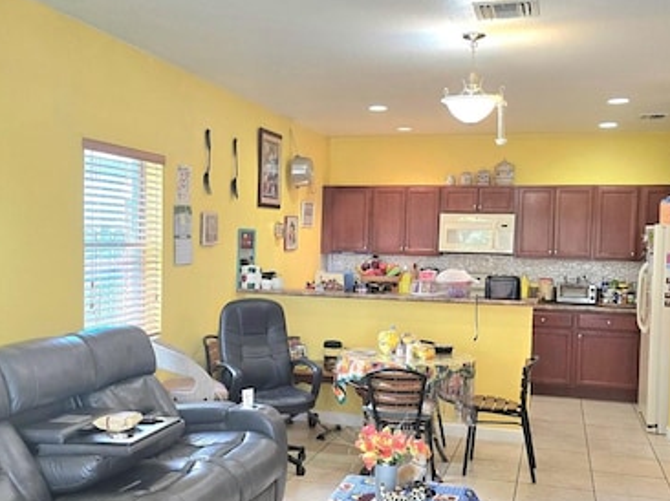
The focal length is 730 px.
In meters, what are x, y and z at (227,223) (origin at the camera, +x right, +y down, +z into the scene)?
(-0.87, -0.21, 5.96)

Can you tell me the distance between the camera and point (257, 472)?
3616 mm

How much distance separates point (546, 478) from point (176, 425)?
2.65 meters

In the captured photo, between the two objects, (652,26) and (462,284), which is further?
(462,284)

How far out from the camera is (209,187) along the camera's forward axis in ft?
18.5

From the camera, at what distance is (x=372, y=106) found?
6.48m

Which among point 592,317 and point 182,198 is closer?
point 182,198

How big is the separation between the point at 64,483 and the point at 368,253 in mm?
5719

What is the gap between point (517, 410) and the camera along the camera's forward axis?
4829mm

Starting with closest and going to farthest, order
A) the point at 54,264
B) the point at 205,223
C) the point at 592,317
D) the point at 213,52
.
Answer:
the point at 54,264 < the point at 213,52 < the point at 205,223 < the point at 592,317

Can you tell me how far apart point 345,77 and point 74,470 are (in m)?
3.37

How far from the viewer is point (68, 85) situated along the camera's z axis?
3986mm

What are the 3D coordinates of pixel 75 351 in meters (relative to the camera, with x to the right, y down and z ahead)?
(-1.25, 0.49, 3.50)

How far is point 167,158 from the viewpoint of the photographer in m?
5.03

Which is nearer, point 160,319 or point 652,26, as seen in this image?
point 652,26

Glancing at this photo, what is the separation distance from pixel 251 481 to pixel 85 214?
182 centimetres

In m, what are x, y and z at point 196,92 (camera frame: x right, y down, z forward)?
(-1.02, -1.16, 5.42)

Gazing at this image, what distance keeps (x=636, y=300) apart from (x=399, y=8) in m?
4.65

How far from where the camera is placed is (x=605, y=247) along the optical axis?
24.9 feet

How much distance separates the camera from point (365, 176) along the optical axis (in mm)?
8470

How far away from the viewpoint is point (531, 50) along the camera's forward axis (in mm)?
4458

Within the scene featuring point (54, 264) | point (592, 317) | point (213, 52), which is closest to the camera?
point (54, 264)

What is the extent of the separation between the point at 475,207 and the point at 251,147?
2.77m
